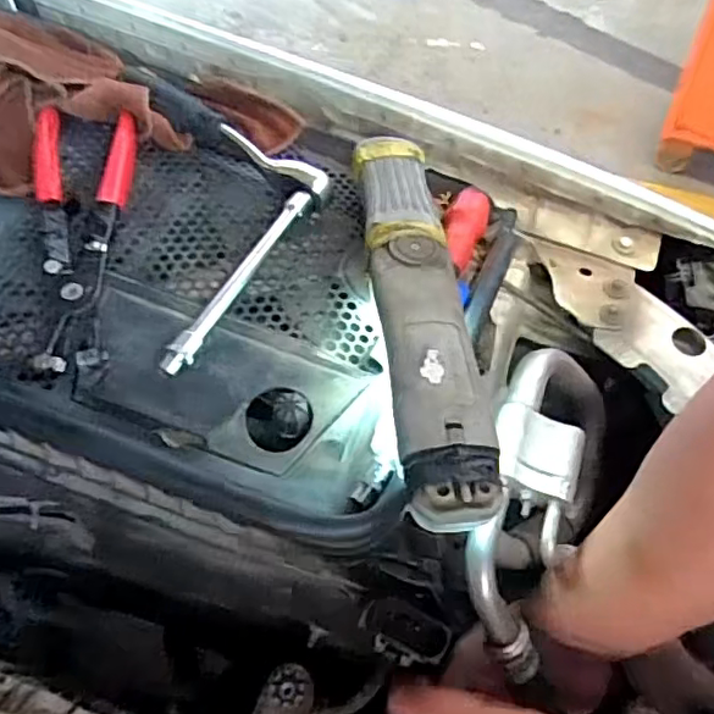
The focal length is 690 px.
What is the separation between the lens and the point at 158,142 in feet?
1.744

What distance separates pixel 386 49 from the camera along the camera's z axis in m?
2.209

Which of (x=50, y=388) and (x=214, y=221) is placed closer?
(x=50, y=388)

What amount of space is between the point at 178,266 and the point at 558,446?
280 mm

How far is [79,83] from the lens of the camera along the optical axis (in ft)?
1.711

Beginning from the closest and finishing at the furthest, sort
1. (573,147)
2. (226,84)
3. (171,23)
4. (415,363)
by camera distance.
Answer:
(415,363)
(226,84)
(171,23)
(573,147)

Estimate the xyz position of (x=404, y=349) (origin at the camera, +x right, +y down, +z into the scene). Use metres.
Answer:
(0.029, -0.005, 0.392)

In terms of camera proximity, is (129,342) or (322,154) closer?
(129,342)

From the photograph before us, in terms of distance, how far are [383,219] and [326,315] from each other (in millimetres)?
76

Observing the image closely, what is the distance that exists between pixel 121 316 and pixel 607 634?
1.184 feet

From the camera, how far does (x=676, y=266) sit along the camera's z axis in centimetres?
58.6

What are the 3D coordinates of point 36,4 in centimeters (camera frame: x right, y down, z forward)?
(-30.7, -34.3, 69.4)

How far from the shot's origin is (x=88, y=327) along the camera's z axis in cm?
44.1

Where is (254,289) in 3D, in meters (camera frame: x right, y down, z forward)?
(-0.066, -0.046, 0.467)

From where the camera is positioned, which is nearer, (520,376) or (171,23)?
(520,376)

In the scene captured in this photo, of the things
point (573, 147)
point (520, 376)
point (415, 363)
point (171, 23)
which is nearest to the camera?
point (415, 363)

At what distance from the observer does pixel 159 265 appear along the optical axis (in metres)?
0.474

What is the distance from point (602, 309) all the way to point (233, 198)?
0.302 metres

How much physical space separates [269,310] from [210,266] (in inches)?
2.22

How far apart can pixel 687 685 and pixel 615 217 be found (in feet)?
1.190

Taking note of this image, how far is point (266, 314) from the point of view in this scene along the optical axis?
46.0cm

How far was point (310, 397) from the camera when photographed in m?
0.432

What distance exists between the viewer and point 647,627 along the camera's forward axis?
392mm
